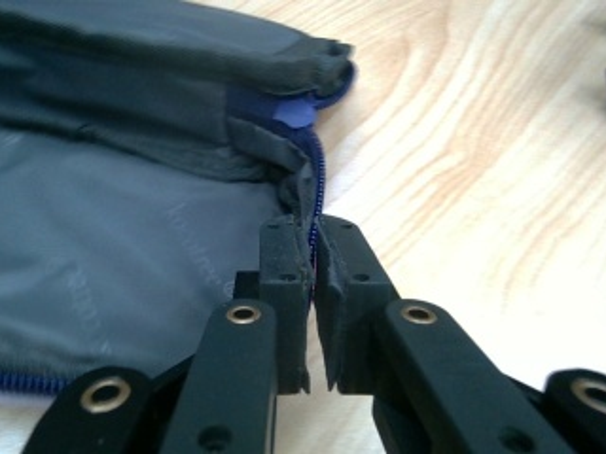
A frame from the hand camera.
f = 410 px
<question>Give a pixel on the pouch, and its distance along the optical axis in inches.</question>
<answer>(53, 218), 6 inches</answer>
